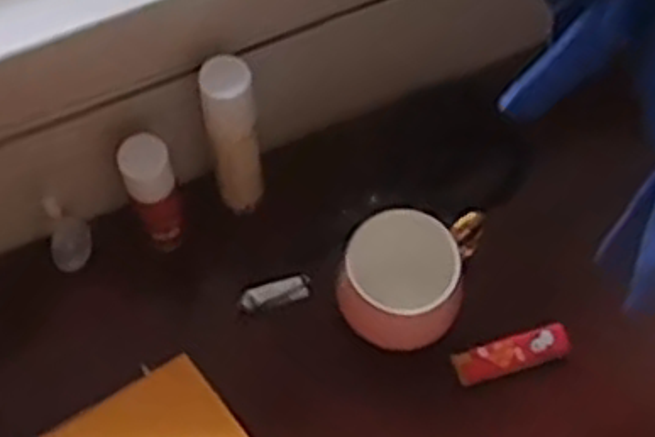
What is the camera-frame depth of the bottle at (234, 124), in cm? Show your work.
Edges: (220, 54), (238, 215)
Physical span across the view ≈ 10.7 cm
Apparent span = √((238 - 220)² + (215 - 54)²) = 162 px
Focal length ≈ 1010 px
Distance from the camera = focal length · physical span / apparent span = 1010 · 10.7 / 162 = 66.7 cm
